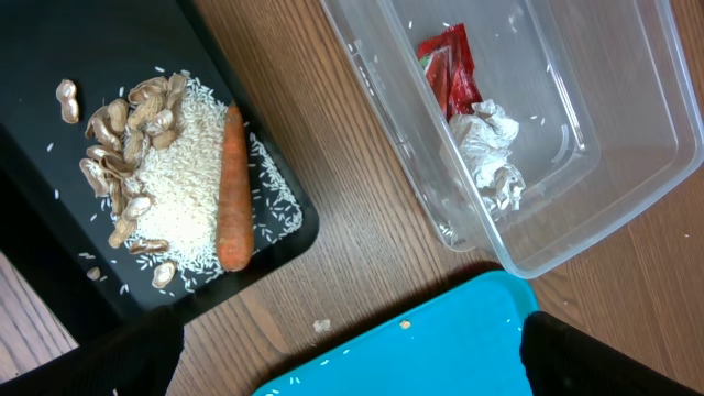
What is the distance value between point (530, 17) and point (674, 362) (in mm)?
441

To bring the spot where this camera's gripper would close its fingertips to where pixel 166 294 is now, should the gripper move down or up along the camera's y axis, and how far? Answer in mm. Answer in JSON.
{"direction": "down", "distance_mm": 43}

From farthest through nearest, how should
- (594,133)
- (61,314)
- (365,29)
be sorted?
(594,133) → (365,29) → (61,314)

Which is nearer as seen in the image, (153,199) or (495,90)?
(153,199)

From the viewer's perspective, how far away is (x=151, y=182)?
0.267 m

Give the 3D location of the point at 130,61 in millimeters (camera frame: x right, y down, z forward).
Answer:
(-164, -101, 259)

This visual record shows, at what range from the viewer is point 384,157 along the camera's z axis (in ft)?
1.037

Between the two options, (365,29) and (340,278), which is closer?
(365,29)

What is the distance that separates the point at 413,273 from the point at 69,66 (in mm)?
317

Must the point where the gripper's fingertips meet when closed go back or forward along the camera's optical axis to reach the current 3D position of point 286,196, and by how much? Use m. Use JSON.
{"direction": "forward", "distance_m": 0.204}

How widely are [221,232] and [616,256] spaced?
40.9 centimetres

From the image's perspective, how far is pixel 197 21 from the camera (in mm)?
263

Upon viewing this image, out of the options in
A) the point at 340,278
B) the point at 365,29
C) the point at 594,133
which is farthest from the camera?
the point at 594,133

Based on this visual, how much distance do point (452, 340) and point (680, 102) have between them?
0.269m

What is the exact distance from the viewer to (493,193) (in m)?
0.260

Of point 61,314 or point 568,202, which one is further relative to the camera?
point 568,202

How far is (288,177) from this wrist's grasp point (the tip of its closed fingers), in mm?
214

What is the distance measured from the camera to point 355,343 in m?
0.327

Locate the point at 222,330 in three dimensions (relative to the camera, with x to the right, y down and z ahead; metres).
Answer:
(-0.112, 0.112, 0.303)

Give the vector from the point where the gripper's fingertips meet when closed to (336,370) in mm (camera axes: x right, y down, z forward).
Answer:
(-16, 124, 232)

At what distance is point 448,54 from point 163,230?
266 millimetres

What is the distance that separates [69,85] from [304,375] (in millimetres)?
295

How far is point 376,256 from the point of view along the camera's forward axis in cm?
32.6

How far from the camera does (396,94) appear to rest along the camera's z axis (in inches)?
11.91

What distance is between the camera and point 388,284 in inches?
13.05

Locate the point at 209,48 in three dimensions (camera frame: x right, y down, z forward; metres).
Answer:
(-0.109, -0.114, 0.268)

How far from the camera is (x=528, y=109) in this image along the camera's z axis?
0.337 metres
